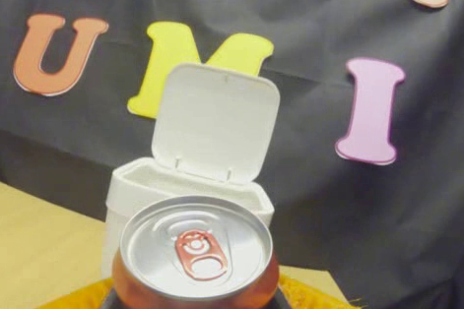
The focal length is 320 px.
Operator: Would a ruler show the lid at <220, 102> as wider than 34 centimetres?
Robot: no
Operator: From this vantage point, how far off is the can at <193, 263>? (in cm) Say it as you would aloud.
Robot: ten centimetres
Operator: What's the camera depth reading for the lid at <220, 102>? (in cm) Say it as you would aloud.
Robot: fifty centimetres
